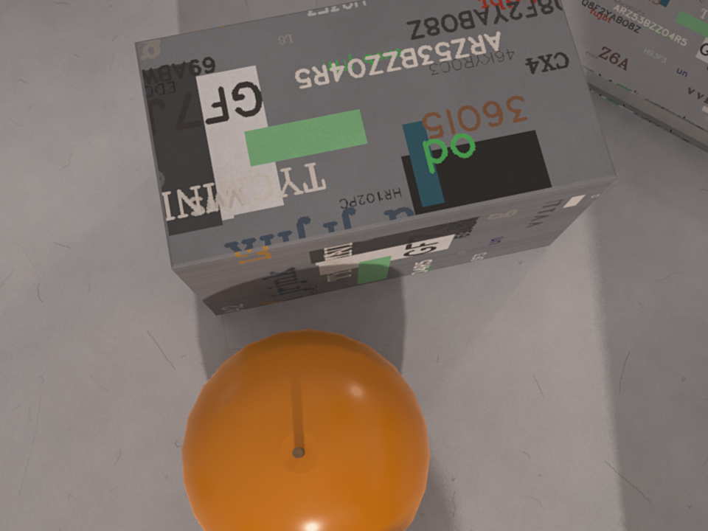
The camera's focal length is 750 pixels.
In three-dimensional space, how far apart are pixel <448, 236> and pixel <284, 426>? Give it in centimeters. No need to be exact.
7 centimeters
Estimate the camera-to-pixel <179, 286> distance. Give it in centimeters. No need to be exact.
26 centimeters
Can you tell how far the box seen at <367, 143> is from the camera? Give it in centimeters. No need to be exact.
20 centimeters
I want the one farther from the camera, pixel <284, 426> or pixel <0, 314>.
Pixel <0, 314>
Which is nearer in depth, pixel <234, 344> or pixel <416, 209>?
Pixel <416, 209>
